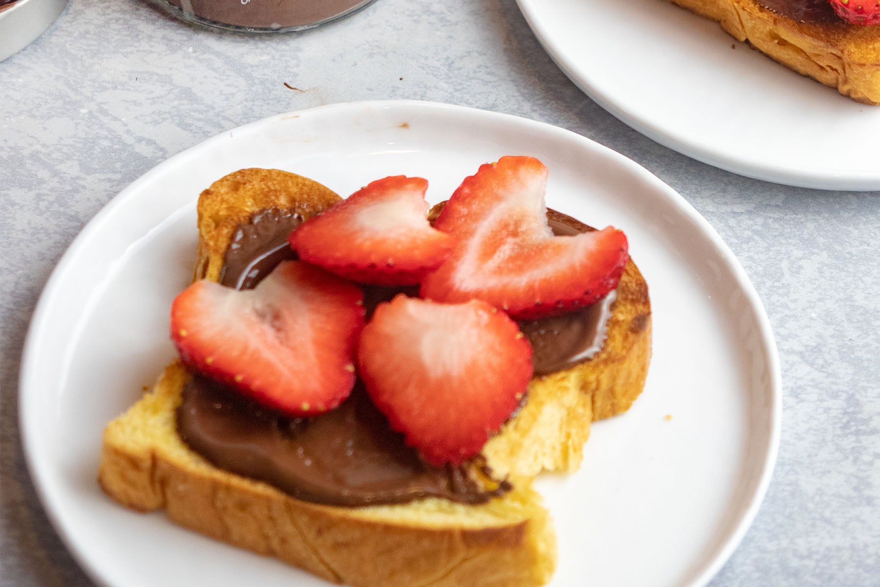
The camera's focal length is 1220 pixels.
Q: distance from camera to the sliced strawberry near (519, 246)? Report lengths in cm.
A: 25.2 cm
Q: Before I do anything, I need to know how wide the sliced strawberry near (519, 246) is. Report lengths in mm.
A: 39 mm
